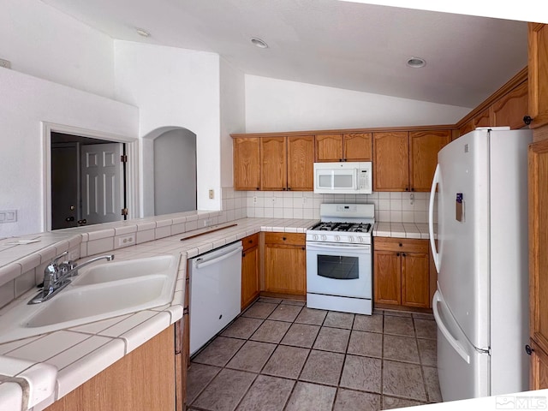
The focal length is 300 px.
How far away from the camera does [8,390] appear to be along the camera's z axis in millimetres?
502

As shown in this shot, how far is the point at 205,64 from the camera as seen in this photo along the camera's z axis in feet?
11.4

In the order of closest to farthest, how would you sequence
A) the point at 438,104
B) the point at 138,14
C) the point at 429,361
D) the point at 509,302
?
the point at 509,302 < the point at 429,361 < the point at 138,14 < the point at 438,104

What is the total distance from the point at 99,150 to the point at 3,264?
125 inches

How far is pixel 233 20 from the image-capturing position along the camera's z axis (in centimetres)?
250

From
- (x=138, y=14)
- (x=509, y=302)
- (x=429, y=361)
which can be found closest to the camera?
(x=509, y=302)

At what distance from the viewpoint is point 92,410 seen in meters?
0.79

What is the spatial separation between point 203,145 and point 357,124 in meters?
1.93

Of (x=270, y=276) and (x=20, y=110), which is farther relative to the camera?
(x=270, y=276)

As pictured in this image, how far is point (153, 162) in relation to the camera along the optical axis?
4.07 m

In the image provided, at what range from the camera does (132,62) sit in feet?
12.3

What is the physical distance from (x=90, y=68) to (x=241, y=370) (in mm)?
3649

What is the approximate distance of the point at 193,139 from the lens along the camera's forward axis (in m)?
4.75

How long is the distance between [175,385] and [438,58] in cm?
269

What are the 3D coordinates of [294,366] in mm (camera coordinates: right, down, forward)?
(148, 1189, 2215)

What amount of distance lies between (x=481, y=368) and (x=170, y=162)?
4204 mm

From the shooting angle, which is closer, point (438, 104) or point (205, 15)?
point (205, 15)

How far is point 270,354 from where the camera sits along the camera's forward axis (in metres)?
2.37

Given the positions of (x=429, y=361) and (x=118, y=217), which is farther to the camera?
(x=118, y=217)

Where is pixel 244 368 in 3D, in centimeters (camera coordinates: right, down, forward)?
(-22, 119, 220)

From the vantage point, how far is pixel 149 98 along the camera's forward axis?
12.2 ft

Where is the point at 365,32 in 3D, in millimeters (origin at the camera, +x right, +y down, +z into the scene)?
(650, -1229, 2143)

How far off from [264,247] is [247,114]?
75.1 inches
